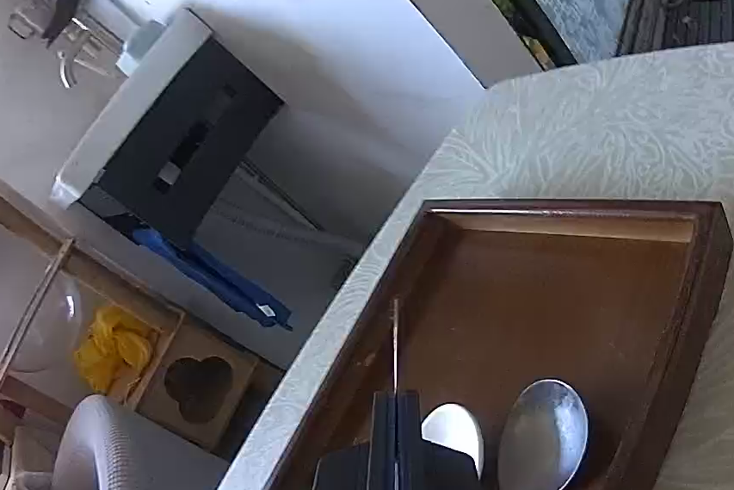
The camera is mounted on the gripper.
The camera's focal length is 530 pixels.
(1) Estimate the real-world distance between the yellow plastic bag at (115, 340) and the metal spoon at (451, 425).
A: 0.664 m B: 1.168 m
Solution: B
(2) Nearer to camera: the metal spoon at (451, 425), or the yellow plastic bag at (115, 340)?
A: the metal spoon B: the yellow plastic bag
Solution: A
